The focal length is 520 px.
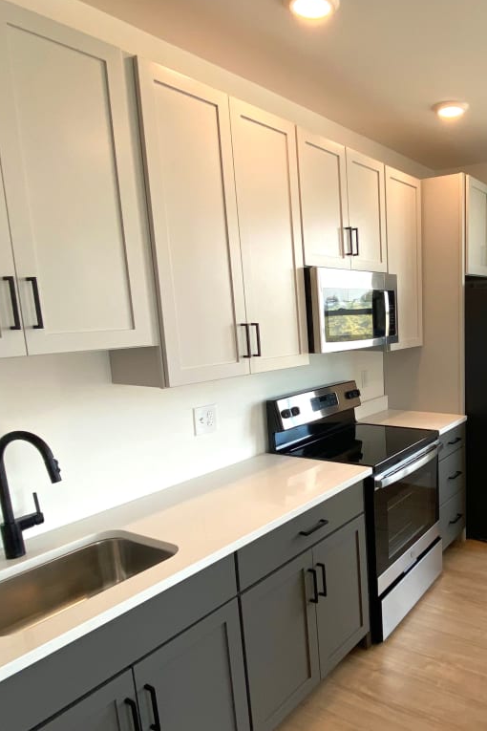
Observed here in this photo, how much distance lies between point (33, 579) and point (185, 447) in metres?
0.83

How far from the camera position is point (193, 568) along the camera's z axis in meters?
1.40

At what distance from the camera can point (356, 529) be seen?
217 cm

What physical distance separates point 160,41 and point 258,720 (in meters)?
2.49

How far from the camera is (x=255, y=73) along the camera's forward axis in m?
2.33

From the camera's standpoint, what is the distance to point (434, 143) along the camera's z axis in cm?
345

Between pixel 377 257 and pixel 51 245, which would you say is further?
pixel 377 257

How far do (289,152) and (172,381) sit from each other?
1.16m

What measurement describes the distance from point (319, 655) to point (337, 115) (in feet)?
8.64

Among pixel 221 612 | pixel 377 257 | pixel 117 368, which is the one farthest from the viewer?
pixel 377 257

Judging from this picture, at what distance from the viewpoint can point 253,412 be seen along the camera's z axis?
8.31 feet

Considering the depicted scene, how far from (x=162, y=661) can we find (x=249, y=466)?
1.08 metres

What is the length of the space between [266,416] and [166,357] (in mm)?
988

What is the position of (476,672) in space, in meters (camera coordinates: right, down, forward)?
(0.99, 1.30, 2.16)

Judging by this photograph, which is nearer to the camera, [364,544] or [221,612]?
[221,612]

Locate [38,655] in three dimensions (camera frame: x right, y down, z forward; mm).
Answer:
(-429, 608, 1048)

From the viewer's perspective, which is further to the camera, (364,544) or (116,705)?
(364,544)

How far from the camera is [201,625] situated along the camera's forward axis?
1.46 m

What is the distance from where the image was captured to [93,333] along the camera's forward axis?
4.98ft

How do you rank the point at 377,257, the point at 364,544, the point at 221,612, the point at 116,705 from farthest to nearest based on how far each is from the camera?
the point at 377,257
the point at 364,544
the point at 221,612
the point at 116,705

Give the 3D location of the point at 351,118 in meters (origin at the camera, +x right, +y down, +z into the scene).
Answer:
(0.59, -1.34, 2.92)

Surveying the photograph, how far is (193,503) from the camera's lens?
189 centimetres

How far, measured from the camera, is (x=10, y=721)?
3.37 feet
